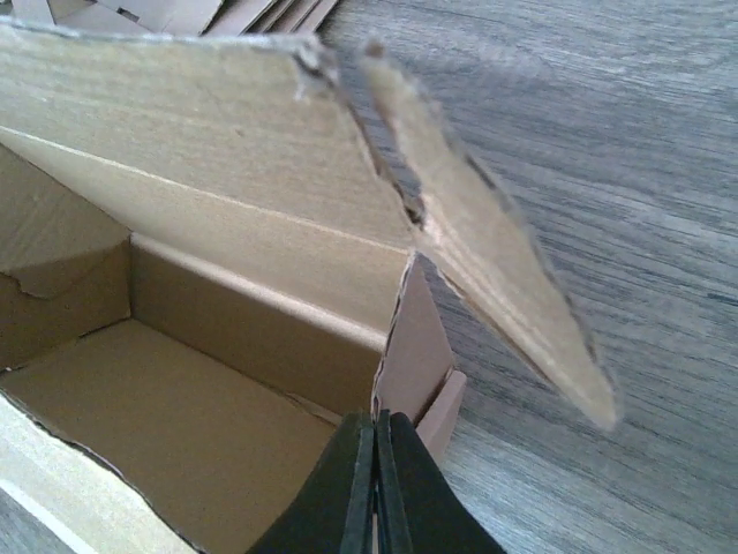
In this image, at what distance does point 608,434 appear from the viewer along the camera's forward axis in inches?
6.30

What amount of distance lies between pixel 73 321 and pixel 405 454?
19.4 centimetres

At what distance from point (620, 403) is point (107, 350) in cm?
21.7

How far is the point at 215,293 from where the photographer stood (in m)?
0.20

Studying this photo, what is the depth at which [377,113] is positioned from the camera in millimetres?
230

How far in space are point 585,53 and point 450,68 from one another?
0.06 metres

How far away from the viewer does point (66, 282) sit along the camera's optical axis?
0.646ft

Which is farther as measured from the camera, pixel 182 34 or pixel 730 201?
pixel 182 34

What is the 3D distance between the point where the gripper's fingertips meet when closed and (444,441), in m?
0.08

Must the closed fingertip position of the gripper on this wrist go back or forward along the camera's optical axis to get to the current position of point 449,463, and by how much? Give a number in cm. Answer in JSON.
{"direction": "forward", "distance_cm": 8.0}

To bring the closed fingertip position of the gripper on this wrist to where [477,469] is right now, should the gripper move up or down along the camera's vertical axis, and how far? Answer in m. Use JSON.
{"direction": "down", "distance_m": 0.039}

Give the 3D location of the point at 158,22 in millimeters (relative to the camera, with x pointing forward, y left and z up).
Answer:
(274, 128, 157)

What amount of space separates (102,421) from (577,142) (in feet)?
0.73

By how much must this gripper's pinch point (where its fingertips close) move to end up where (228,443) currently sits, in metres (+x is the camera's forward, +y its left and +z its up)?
(0.076, 0.054, -0.029)

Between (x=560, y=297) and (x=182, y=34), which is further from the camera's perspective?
(x=182, y=34)

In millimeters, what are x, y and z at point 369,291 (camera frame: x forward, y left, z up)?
(146, -1, -5)

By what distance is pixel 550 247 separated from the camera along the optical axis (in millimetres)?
183

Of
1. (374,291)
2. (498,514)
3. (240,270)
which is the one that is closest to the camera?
(374,291)

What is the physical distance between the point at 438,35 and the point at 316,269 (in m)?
0.15

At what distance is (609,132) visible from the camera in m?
0.19

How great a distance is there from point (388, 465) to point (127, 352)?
0.590ft

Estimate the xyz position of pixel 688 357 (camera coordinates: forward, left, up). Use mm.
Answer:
(158, -114, -28)

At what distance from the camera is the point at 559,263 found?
0.591ft

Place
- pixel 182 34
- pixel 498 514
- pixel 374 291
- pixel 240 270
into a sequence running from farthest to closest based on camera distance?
pixel 182 34 → pixel 240 270 → pixel 498 514 → pixel 374 291

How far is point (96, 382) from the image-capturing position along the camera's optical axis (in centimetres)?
18.9

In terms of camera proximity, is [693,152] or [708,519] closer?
[708,519]

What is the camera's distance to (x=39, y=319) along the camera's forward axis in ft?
0.63
